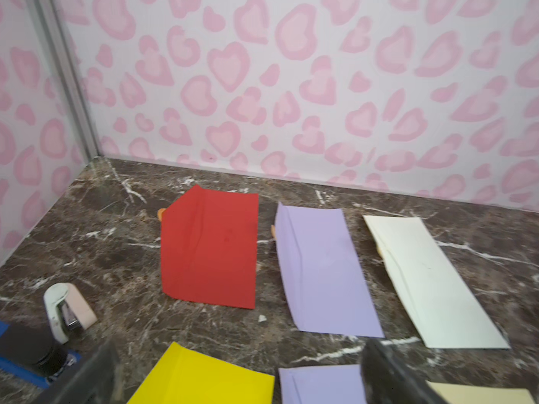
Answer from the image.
Input: If the true camera distance of the yellow envelope seen at (200,396) were mistakenly recorded as the distance of the red envelope seen at (210,221), would the recorded value for the red envelope seen at (210,221) be too high or too low?
A. too high
B. too low
Output: B. too low
Input: Suppose a depth-based mist overlay is applied to the picture. Which of the yellow envelope seen at (200,396) or the red envelope seen at (210,221) would be hidden more by the mist?
A. the yellow envelope
B. the red envelope
Output: B. the red envelope
